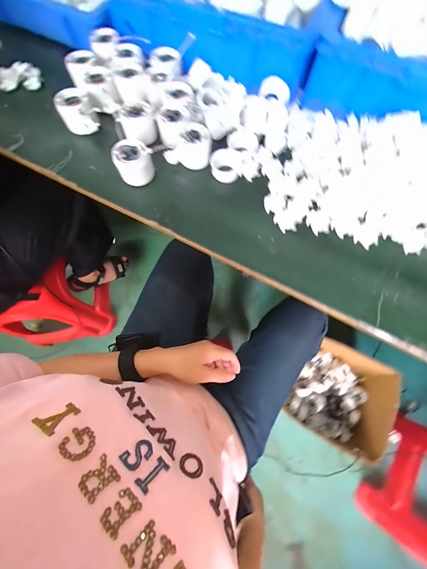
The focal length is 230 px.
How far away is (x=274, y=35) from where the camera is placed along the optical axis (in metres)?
0.402

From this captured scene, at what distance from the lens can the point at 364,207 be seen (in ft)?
1.319

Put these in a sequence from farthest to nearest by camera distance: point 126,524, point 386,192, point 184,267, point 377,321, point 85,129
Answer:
point 184,267 → point 85,129 → point 386,192 → point 377,321 → point 126,524

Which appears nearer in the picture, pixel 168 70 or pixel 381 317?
pixel 381 317

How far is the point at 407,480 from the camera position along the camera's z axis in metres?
0.759

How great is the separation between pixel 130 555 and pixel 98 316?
0.897m

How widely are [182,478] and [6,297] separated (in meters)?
0.609

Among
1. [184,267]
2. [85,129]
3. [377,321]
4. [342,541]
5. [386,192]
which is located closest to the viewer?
[377,321]

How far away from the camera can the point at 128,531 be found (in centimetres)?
15.4

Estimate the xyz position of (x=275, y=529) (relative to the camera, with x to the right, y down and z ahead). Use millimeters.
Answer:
(224, 882, 841)

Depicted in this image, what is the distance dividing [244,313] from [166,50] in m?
0.920

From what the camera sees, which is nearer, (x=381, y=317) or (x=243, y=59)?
(x=381, y=317)

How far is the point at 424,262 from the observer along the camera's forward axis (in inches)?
15.40

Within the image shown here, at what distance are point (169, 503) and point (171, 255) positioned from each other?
0.469 m

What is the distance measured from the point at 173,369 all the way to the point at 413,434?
1.081m

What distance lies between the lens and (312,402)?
0.826m

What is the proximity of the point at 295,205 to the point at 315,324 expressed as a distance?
0.838ft

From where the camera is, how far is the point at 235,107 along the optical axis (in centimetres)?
46.6

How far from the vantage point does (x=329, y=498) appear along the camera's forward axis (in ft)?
2.806

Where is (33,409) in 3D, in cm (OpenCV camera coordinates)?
(-14.7, 10.2, 19.2)

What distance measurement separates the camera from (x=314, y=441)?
0.937 meters

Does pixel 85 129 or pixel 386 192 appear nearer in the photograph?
pixel 386 192

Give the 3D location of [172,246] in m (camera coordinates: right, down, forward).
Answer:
(-0.104, -0.096, 0.590)
